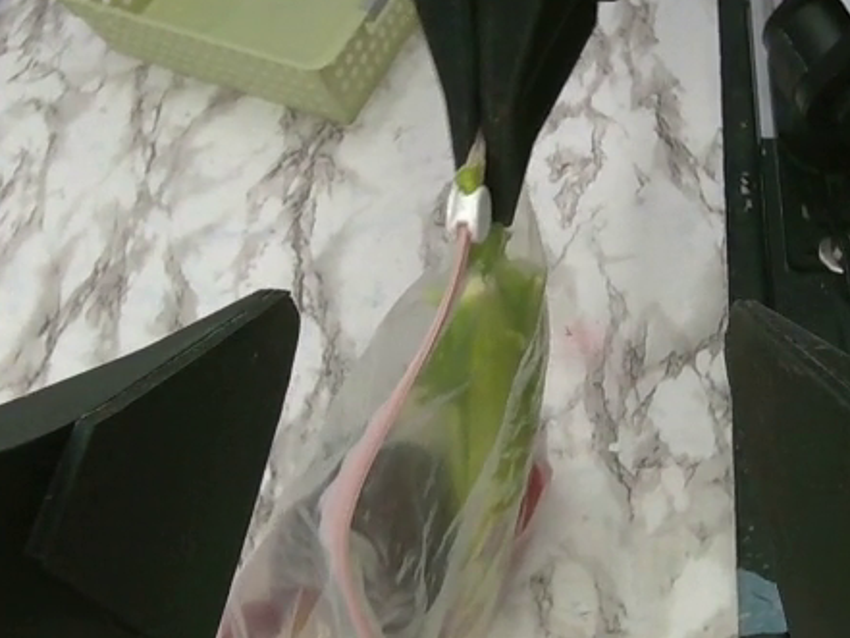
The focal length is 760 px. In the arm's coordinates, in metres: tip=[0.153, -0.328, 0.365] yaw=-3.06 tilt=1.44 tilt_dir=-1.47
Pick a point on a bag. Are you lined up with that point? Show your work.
Bag: pixel (372, 579)
Going straight down, the gripper lands at: (610, 570)
Offset right in the picture ≈ -0.054 m
Offset up in the picture ≈ -0.034 m
Picture right, in the arm's axes = (cos(yaw), sin(yaw)) = (cos(-3.06), sin(-3.06)) = (-0.997, -0.082)
Picture up, in the arm's axes = (-sin(yaw), cos(yaw)) = (0.082, -0.997)
Move = offset right * picture right + offset up * picture up = -0.054 * (-0.997, -0.082) + (-0.034) * (0.082, -0.997) = (0.051, 0.038) m
Goal = tip + move = (0.153, -0.328) + (0.051, 0.038) = (0.204, -0.290) m
Length of the move = sqrt(0.051^2 + 0.038^2) = 0.064 m
Lined up (within 0.02 m)? 0.064 >= 0.02, so no
